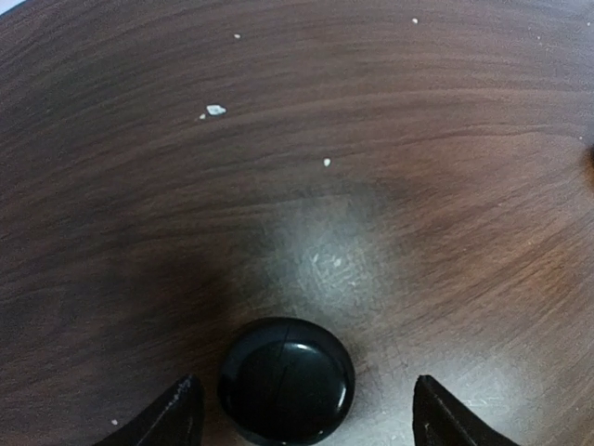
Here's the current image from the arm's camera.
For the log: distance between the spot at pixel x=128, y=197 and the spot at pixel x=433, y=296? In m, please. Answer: Around 0.138 meters, point to point.
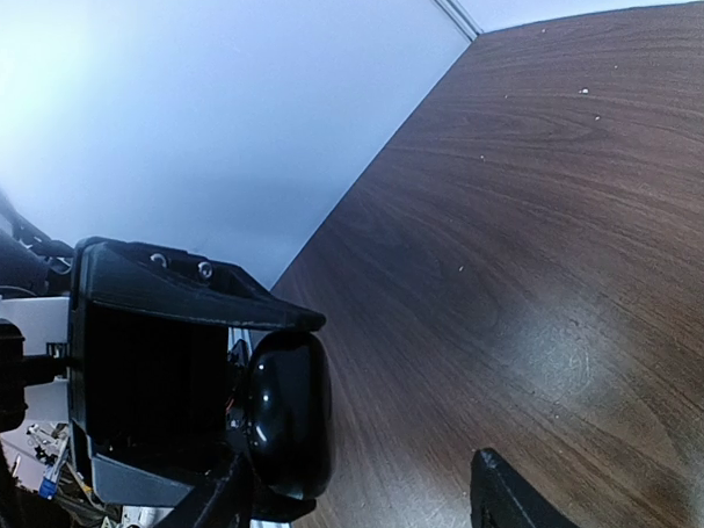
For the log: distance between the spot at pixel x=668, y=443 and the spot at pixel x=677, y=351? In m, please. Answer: Around 0.054 meters, point to point.
